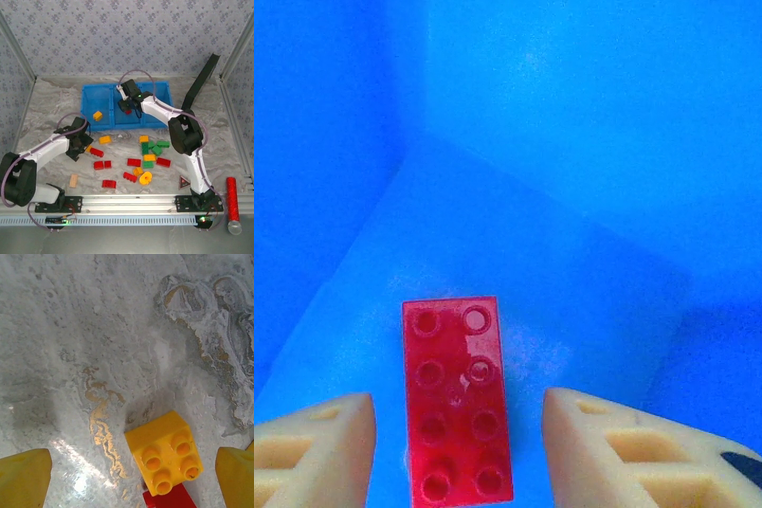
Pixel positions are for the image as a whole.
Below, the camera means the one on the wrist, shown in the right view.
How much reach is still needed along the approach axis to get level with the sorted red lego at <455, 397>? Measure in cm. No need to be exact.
Moving straight along its axis, the tool tip reaches the level of the sorted red lego at <455, 397> after 3 cm.
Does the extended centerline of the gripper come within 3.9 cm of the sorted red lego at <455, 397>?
Yep.
